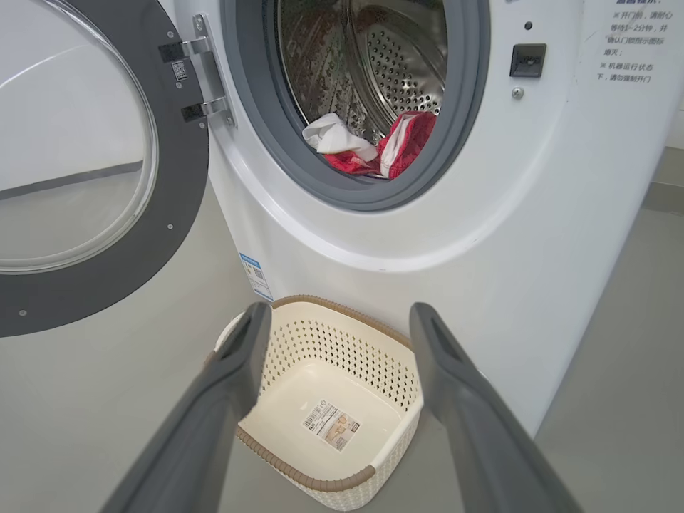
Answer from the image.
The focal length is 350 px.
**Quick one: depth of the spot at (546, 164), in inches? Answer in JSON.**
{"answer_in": 10.2}

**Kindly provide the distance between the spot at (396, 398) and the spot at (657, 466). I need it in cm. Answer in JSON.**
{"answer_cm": 32.1}

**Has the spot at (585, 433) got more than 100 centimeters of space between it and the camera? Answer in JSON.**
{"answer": false}

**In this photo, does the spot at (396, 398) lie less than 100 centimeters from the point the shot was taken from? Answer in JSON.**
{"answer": true}

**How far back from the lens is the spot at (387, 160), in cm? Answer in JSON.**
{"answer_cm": 44.0}

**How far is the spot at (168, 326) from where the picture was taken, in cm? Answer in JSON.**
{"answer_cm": 73.9}

